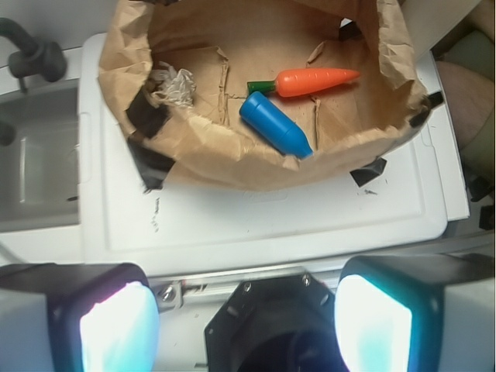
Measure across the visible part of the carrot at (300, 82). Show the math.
Actual size ≈ 12.3 cm
Opposite edges: (248, 87), (357, 77)
Size in pixels = √((357 - 248)² + (87 - 77)²) = 109 px
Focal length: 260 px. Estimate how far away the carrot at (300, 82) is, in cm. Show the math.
Distance = focal length · actual size / size in pixels = 260 · 12.3 / 109 = 29.3 cm
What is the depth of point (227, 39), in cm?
29.4
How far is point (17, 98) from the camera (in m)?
0.30
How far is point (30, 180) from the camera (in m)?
0.29
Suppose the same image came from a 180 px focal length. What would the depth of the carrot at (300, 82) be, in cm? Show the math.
Distance = focal length · actual size / size in pixels = 180 · 12.3 / 109 = 20.3 cm
